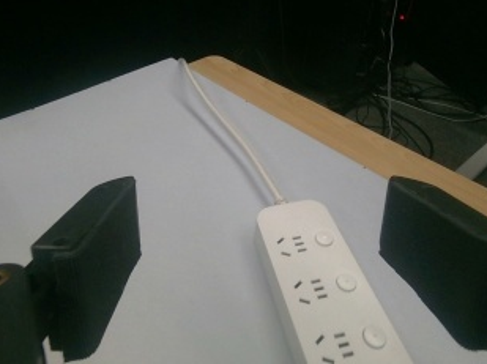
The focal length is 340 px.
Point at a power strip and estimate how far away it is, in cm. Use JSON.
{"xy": [338, 328], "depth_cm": 23.5}
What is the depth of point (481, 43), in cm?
137.8
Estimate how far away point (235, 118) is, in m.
0.474
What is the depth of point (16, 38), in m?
0.508
